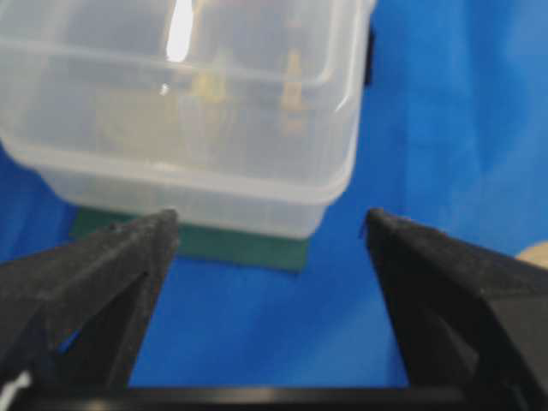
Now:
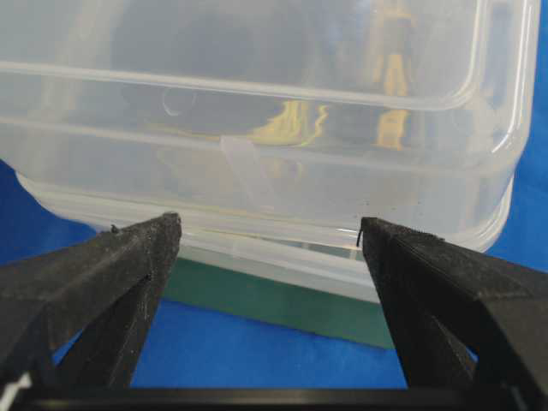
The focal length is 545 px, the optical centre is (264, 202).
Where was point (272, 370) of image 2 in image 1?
[207, 295]
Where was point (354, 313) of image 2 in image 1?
[272, 247]
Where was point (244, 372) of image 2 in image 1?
[184, 299]
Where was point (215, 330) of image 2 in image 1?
hidden
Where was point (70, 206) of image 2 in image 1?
[34, 156]
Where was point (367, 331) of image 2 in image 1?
[283, 260]
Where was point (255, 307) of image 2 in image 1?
[191, 247]
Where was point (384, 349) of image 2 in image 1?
[297, 273]
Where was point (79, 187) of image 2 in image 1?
[40, 141]
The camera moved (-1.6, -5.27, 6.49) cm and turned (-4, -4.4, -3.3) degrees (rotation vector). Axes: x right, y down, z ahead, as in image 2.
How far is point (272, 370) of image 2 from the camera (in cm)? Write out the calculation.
Same point in image 1: (207, 295)
Lens distortion: small
Without the rotation = (207, 295) rotated by (4, 4.4, 3.3) degrees = (245, 254)
Parallax in y = 254 − 370 = -116 px
Pixels from centre = 254 − 202 = 52 px
Depth = (focal length × move down − pixels from centre × move ahead) / parallax = (545 × (-5.27) − 52 × 6.49) / (-116) = (-2872.15 − 337.48) / (-116) = -3209.63 / (-116) = 27.7 cm
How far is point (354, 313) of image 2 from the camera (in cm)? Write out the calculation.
Same point in image 1: (272, 247)
Lens distortion: small
Without the rotation = (272, 247) rotated by (4, 4.4, 3.3) degrees = (312, 211)
Parallax in y = 211 − 313 = -102 px
Pixels from centre = 211 − 202 = 9 px
Depth = (focal length × move down − pixels from centre × move ahead) / parallax = (545 × (-5.27) − 9 × 6.49) / (-102) = (-2872.15 − 58.41) / (-102) = -2930.56 / (-102) = 28.7 cm
